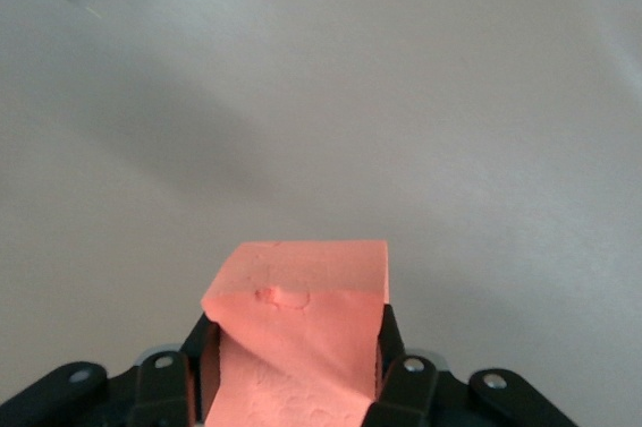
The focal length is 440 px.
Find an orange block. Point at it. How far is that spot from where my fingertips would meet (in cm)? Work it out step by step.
Where the fingertips would meet: pixel (300, 341), depth ≈ 16.4 cm
Orange block: pixel (295, 307), depth ≈ 13.9 cm
Ahead = object depth - fingertip depth = 13.9 - 16.4 = -2.5 cm
Right of the fingertips ≈ 0.0 cm
Down from the fingertips ≈ -2.0 cm
Total distance = √(ahead² + right² + down²) = √((-2.5)² + 0.0² + (-2.0)²) = 3.2 cm
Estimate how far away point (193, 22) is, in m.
0.376
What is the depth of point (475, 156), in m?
0.386
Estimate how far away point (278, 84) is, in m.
0.382
